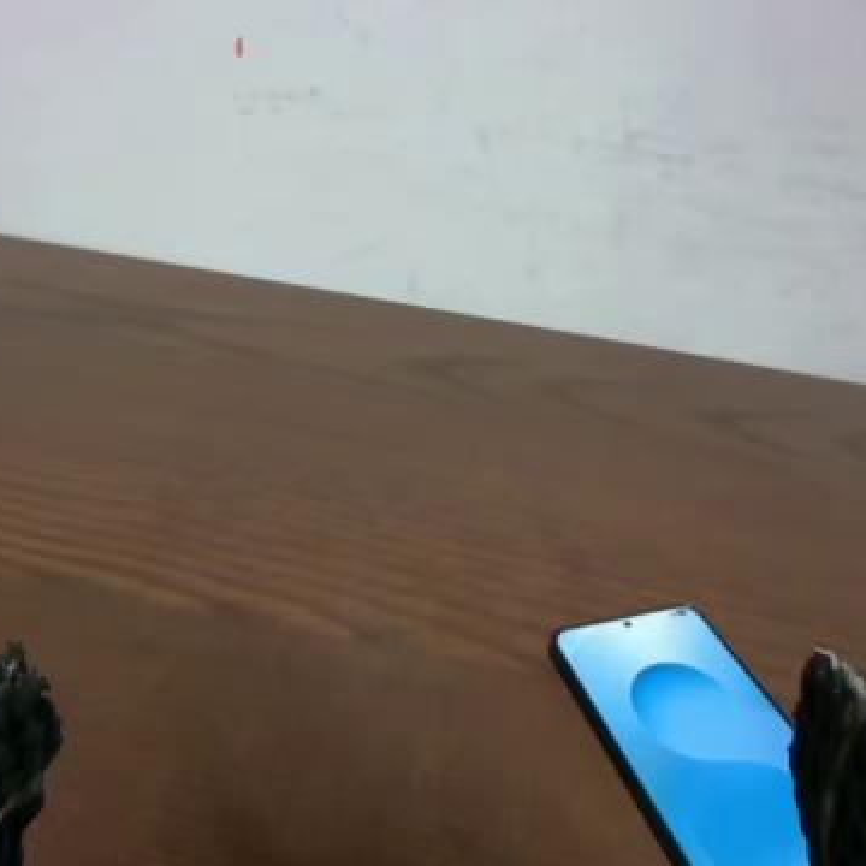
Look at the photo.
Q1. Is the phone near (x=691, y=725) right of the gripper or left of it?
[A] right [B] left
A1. A

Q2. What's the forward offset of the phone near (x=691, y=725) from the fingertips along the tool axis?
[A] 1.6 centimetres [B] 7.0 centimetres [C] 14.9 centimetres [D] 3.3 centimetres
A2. C

